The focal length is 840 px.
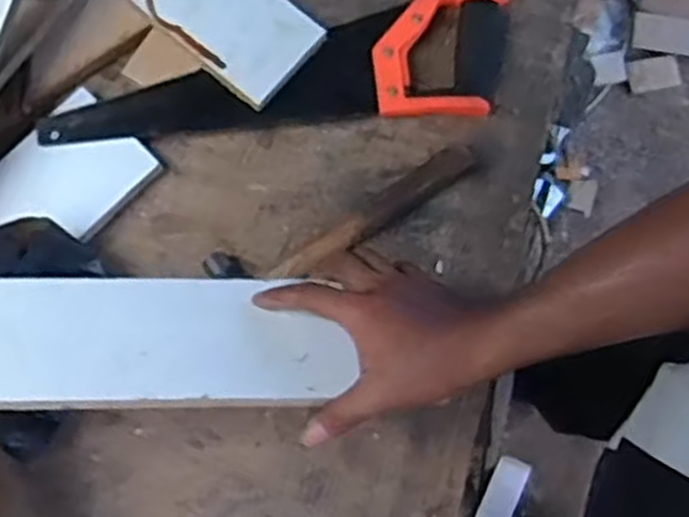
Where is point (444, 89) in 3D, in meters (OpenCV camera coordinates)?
(0.091, -0.154, 0.765)

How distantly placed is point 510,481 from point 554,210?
512 millimetres

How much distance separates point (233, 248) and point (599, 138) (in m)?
1.061

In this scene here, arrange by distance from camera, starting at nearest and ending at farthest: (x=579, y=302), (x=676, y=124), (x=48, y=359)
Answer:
(x=579, y=302)
(x=48, y=359)
(x=676, y=124)

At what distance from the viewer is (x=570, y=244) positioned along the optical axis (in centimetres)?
158.0

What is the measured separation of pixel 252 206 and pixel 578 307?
337 millimetres

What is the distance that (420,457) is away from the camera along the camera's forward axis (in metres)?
0.711

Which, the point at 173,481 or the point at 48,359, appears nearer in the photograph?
the point at 48,359

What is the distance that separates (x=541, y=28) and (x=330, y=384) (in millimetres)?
417

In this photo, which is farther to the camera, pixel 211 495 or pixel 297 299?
pixel 211 495

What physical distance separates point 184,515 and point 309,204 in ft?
0.940

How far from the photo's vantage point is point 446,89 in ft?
2.514

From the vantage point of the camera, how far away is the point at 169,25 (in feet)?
2.496

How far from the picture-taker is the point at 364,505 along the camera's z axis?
69.8 centimetres

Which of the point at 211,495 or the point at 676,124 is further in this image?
the point at 676,124

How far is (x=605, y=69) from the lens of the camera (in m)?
1.606

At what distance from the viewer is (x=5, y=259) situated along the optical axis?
26.19 inches

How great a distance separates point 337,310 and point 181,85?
301 mm

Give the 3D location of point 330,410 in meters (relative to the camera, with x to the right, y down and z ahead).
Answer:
(-0.009, 0.104, 0.576)

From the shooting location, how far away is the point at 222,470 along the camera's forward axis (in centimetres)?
70.7

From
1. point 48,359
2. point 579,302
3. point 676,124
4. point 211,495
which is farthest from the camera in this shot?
point 676,124

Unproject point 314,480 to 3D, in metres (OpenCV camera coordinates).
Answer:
(-0.025, 0.185, 0.703)

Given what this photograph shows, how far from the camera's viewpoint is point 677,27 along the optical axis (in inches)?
62.44
